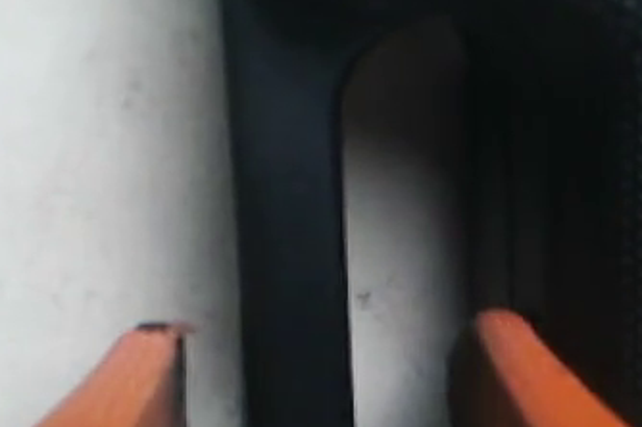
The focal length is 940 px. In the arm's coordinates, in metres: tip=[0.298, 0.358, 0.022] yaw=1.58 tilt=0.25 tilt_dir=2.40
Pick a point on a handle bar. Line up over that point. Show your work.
Handle bar: pixel (289, 197)
Spot straight below the gripper: (329, 385)
Error right in the picture ≈ -0.006 m
Error up in the picture ≈ 0.025 m
Picture right, in the arm's axes = (cos(yaw), sin(yaw)) = (cos(1.58), sin(1.58)) = (-0.009, 1.000)
Picture up, in the arm's axes = (-sin(yaw), cos(yaw)) = (-1.000, -0.009)
Move = error right * picture right + error up * picture up = -0.006 * (-0.009, 1.000) + 0.025 * (-1.000, -0.009) = (-0.025, -0.006) m
Goal = tip + move = (0.298, 0.358) + (-0.025, -0.006) = (0.273, 0.352) m
Distance to move = sqrt((-0.025)^2 + (-0.006)^2) = 0.026 m
Lined up already (within 0.02 m)? 0.026 >= 0.02, so no
